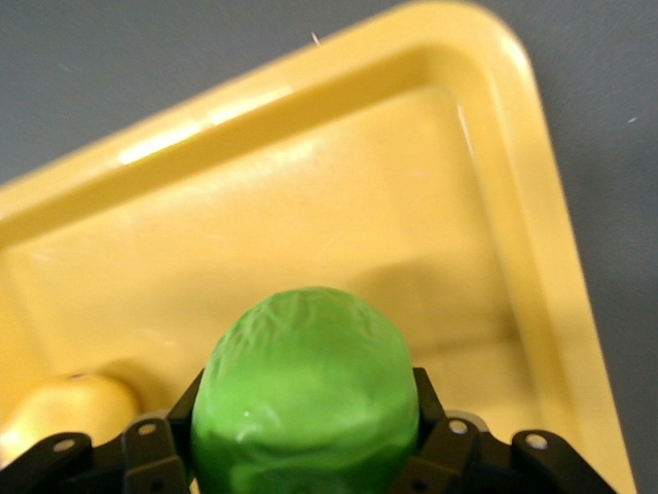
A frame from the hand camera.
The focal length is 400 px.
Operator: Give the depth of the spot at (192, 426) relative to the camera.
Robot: 11.2 cm
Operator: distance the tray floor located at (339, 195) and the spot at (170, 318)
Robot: 11.6 cm
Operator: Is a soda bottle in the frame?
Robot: no
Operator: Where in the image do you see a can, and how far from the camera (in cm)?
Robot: can not visible
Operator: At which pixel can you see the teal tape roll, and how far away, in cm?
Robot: not in frame
